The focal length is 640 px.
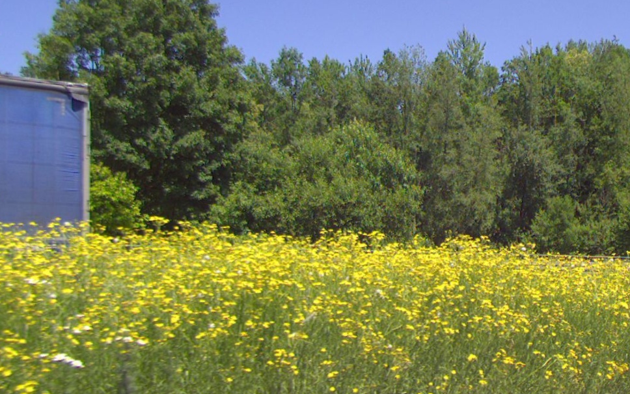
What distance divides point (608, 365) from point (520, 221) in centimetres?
4794

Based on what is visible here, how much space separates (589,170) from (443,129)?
13561 millimetres

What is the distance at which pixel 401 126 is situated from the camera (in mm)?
63406

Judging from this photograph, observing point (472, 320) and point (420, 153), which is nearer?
point (472, 320)

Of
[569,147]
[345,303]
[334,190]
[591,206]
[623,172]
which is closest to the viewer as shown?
[345,303]

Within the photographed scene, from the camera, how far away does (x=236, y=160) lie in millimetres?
29766

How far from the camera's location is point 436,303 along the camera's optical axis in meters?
2.68

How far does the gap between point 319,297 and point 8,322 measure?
108 centimetres

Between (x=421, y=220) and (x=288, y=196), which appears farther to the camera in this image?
(x=421, y=220)

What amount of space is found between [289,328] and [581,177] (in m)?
64.5

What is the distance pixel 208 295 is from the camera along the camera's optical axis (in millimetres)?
2601

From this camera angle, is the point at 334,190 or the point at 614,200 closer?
the point at 334,190

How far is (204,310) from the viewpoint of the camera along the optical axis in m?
2.60

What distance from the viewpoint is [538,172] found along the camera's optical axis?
154 ft

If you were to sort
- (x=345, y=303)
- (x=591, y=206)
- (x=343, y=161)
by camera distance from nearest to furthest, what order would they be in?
(x=345, y=303) → (x=343, y=161) → (x=591, y=206)

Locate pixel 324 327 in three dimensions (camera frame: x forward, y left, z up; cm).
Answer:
(253, -4, -49)

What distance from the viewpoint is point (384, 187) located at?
27.1 meters

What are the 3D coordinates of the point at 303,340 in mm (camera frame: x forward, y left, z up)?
(2525, 41, -540)

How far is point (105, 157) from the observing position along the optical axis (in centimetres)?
1228

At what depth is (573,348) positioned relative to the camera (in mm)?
2861

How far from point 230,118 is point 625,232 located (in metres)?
32.4

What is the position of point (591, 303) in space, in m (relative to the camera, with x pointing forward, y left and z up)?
(2.88, -1.32, -0.48)

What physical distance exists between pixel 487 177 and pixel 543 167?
9.40m
